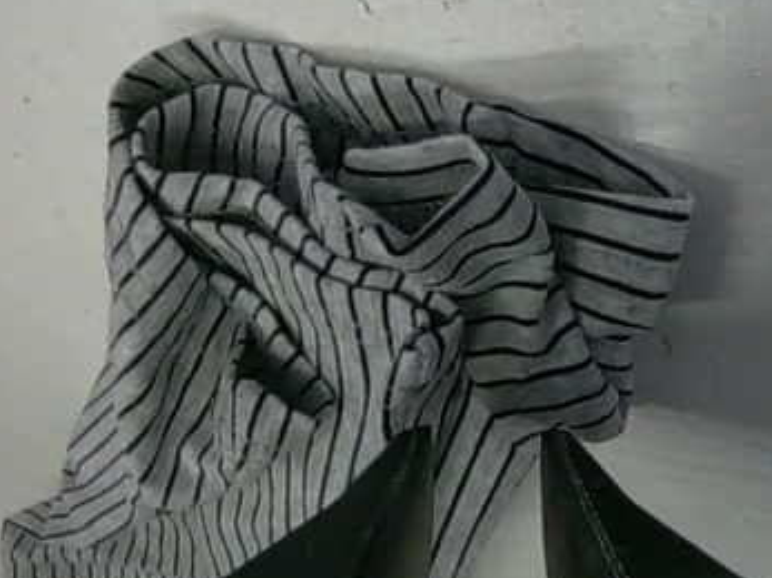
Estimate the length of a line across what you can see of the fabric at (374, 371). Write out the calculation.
Physical size ≈ 9.8 cm
Edges: (111, 305), (616, 433)
Size in pixels = sqrt((616 - 111)^2 + (433 - 305)^2) = 521 px
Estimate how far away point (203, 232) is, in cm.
15.8
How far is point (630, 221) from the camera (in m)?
0.129
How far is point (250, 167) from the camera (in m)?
0.159
